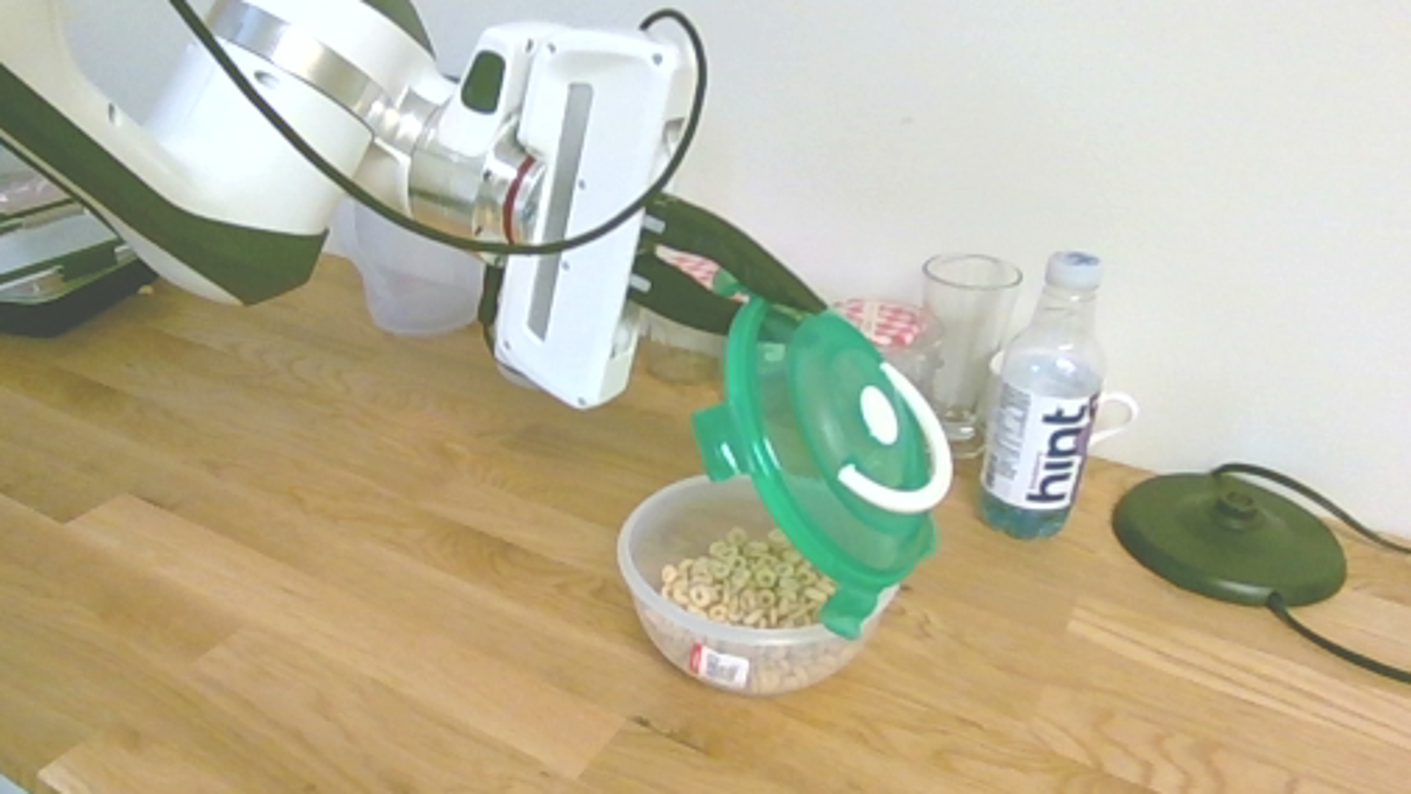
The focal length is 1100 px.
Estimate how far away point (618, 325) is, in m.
0.61
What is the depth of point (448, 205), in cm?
57.2
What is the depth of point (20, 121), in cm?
40.3
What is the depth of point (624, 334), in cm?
61.1
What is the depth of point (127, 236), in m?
0.50
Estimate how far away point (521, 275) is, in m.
0.60
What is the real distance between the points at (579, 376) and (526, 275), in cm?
6.2
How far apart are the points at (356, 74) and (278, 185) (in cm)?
6.6
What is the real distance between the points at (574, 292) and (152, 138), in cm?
21.4
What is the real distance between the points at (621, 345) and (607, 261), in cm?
6.4
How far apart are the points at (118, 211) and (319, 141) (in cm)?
10.1
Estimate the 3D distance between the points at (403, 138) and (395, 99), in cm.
2.0
